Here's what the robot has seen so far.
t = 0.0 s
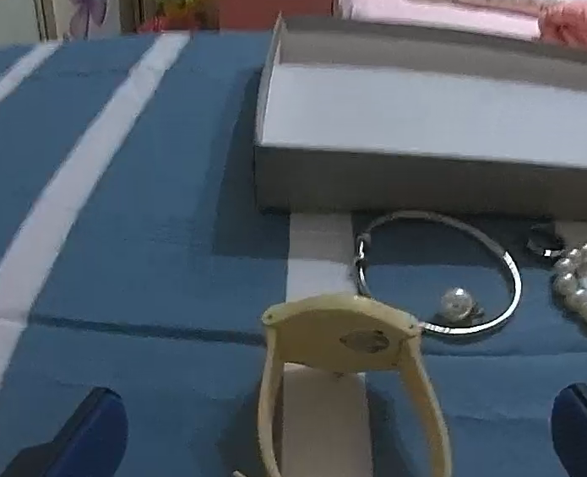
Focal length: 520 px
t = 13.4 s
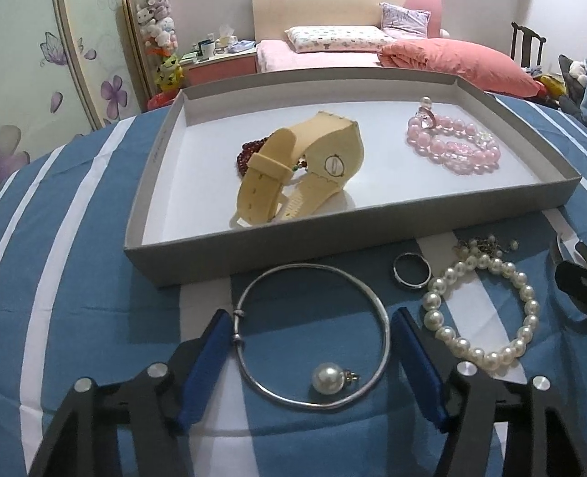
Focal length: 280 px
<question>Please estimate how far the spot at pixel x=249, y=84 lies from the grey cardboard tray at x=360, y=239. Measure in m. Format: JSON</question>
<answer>{"value_m": 0.207}</answer>
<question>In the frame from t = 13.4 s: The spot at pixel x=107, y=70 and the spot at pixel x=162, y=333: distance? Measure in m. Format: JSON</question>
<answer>{"value_m": 1.747}</answer>
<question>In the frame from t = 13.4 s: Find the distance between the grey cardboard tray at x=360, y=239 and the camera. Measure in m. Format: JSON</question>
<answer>{"value_m": 0.134}</answer>
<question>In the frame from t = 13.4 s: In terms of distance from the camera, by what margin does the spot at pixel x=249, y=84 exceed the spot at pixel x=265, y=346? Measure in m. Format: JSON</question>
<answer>{"value_m": 0.132}</answer>
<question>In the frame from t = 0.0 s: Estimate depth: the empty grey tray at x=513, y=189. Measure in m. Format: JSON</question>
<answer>{"value_m": 0.224}</answer>
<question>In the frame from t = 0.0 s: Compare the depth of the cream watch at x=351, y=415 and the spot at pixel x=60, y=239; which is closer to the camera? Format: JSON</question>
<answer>{"value": "cream watch at x=351, y=415"}</answer>
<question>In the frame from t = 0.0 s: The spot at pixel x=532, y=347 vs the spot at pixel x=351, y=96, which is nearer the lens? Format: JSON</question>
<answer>{"value": "spot at pixel x=532, y=347"}</answer>
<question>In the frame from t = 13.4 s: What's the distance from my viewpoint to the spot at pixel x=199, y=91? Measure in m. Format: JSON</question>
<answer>{"value_m": 0.241}</answer>
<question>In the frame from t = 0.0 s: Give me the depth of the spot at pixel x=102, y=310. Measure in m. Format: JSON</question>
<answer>{"value_m": 0.191}</answer>
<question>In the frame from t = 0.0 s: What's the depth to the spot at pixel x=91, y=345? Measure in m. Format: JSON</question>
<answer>{"value_m": 0.178}</answer>
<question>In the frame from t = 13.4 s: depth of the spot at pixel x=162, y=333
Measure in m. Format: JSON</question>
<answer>{"value_m": 0.120}</answer>
